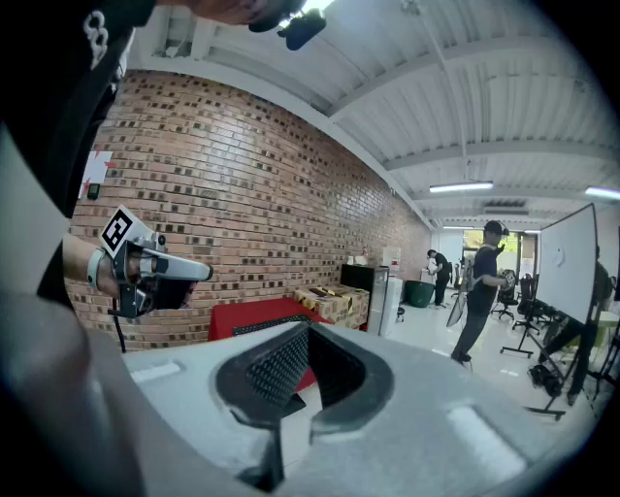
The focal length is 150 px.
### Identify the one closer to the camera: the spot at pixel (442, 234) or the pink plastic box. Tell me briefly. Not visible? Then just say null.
null

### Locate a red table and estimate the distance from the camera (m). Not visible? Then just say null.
(253, 314), 0.9 meters

